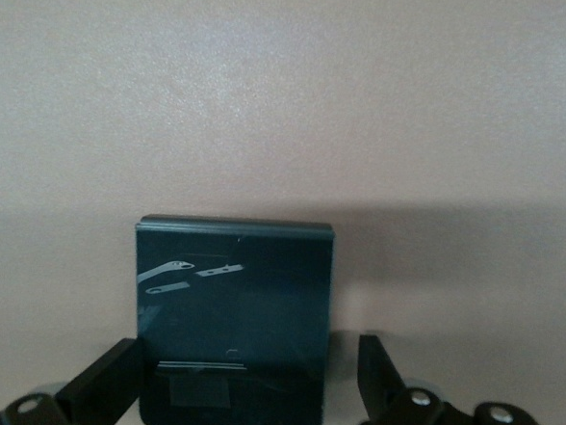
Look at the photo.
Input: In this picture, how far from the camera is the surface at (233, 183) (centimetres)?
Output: 14.6 cm
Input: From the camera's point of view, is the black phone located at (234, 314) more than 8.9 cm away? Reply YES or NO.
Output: YES
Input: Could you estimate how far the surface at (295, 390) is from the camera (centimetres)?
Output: 13.7 cm
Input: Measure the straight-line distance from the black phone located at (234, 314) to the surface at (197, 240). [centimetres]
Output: 3.0 cm
